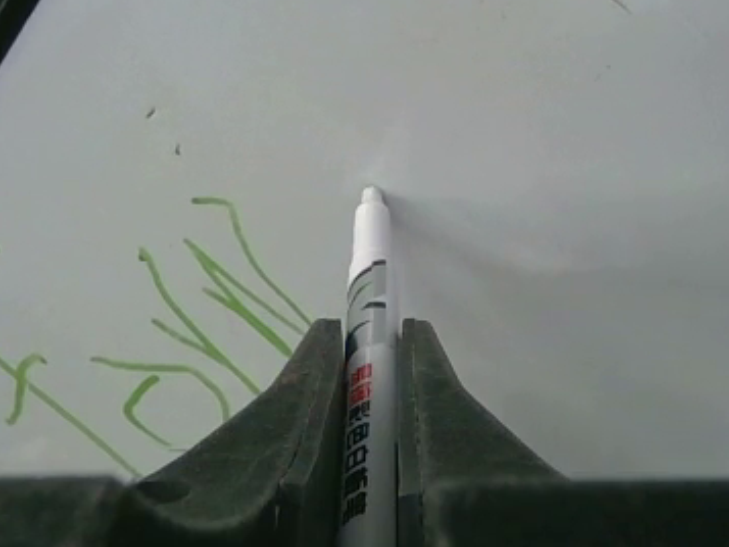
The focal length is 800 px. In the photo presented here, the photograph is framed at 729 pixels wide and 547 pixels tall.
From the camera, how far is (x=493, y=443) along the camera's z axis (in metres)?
0.089

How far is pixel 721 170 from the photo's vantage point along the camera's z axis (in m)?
0.175

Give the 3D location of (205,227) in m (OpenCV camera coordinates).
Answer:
(-0.040, -0.012, 0.203)

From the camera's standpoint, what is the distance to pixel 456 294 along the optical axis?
20.5 centimetres

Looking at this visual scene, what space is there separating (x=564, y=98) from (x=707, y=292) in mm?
64

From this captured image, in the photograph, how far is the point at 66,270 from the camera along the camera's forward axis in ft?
0.711

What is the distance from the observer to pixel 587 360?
212 mm

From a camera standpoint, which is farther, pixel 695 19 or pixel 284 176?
pixel 284 176

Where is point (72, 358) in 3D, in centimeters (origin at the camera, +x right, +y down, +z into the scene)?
(-8.3, 2.4, 23.4)

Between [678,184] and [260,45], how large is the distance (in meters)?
0.099

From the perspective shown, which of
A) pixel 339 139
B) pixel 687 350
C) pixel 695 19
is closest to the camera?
pixel 695 19

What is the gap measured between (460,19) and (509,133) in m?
0.028

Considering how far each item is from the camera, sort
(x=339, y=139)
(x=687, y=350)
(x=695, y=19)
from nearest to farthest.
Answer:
(x=695, y=19) → (x=339, y=139) → (x=687, y=350)

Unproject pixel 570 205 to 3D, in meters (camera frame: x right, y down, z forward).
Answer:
(0.049, -0.016, 0.186)

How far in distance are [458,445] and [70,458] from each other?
0.667 feet

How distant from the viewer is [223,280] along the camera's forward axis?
8.35 inches

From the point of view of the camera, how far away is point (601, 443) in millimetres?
231

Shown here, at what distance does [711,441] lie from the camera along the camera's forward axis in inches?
8.85

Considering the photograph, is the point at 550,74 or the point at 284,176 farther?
the point at 284,176

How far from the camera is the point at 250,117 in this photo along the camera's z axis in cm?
18.5

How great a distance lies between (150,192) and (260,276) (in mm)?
35

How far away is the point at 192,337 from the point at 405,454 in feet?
0.482

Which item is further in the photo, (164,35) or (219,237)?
(219,237)
